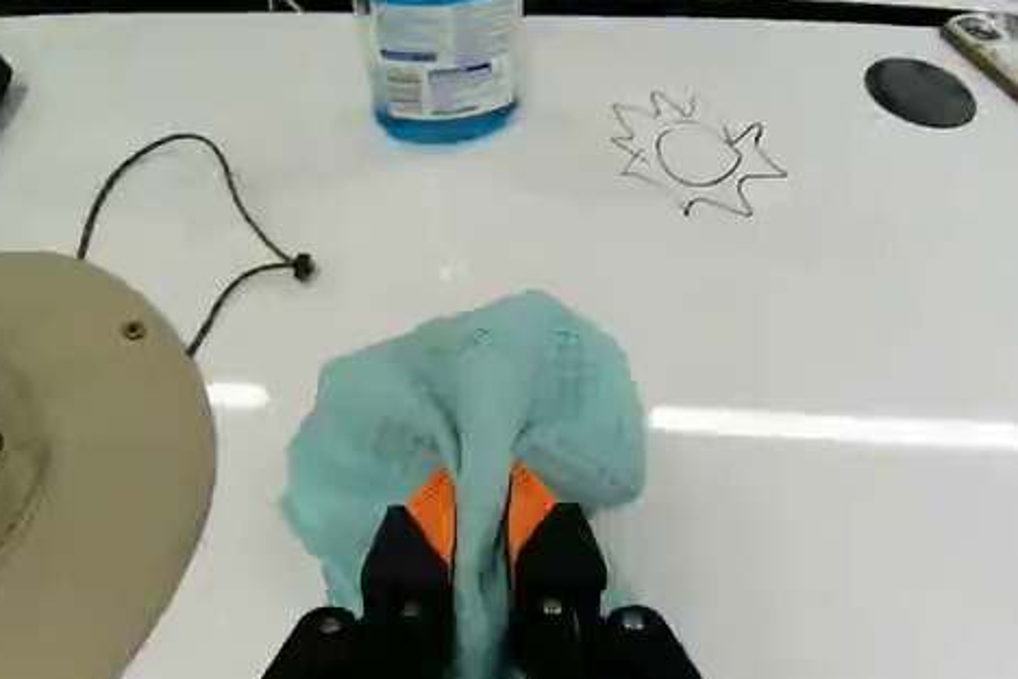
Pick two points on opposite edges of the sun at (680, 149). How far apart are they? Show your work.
Real size ≈ 11.4 cm
Edge pixels: (613, 118), (749, 181)
Apparent size = √((749 - 613)² + (181 - 118)²) = 150 px
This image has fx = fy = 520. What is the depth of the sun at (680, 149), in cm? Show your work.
Distance = focal length × real size / apparent size = 520 × 11.4 / 150 = 39.5 cm
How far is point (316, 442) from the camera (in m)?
0.190
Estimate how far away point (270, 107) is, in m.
0.415
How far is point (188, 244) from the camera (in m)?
0.355
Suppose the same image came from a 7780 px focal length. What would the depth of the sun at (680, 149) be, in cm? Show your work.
Distance = focal length × real size / apparent size = 7780 × 11.4 / 150 = 591.3 cm
